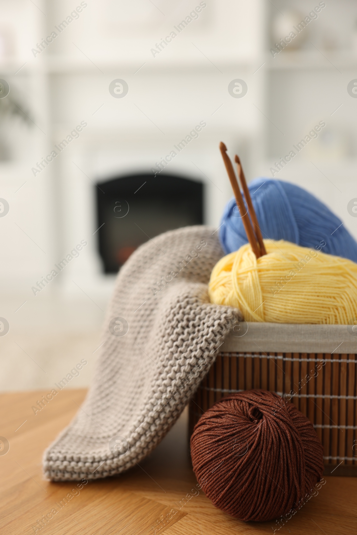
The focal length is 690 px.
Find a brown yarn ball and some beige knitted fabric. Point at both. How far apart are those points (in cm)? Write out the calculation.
Brown yarn ball: pixel (256, 455), depth: about 44.3 cm
Beige knitted fabric: pixel (146, 356), depth: about 54.1 cm
Gap in the image plane: about 9.0 cm
Depth gap = 54.1 - 44.3 = 9.8 cm
Distance = sqrt(gap in the image plane^2 + depth gap^2) = sqrt(9.0^2 + 9.8^2) = 13.3 cm
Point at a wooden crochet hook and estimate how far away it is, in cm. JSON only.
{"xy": [239, 199], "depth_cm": 52.3}
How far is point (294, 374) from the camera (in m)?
0.503
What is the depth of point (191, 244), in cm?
59.5
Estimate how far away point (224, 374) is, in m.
0.512
